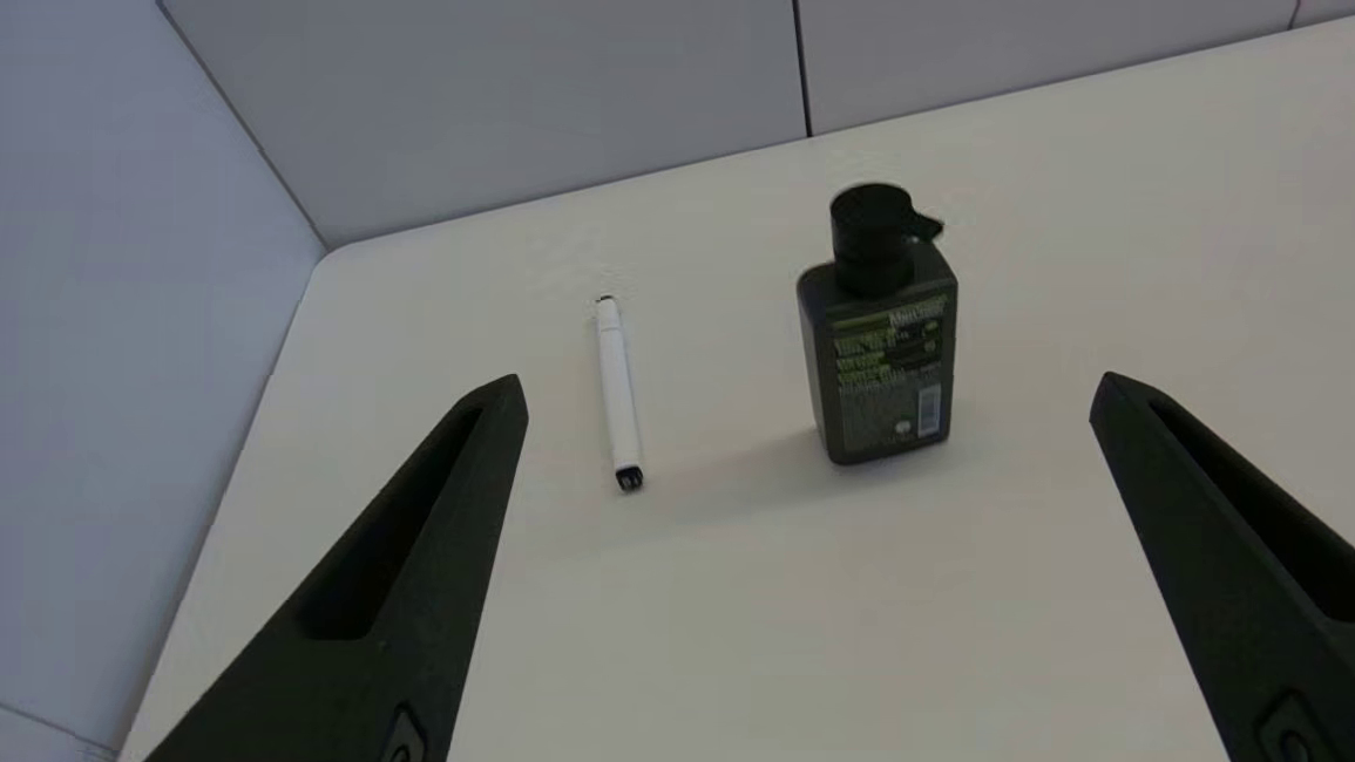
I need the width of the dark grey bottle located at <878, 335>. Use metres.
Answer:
0.066m, roughly.
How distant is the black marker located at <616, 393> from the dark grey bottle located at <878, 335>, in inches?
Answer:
Just about 6.9in.
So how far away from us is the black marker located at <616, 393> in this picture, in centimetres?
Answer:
Close to 43.1cm.
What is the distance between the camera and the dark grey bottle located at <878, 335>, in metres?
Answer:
Somewhere near 0.319m.
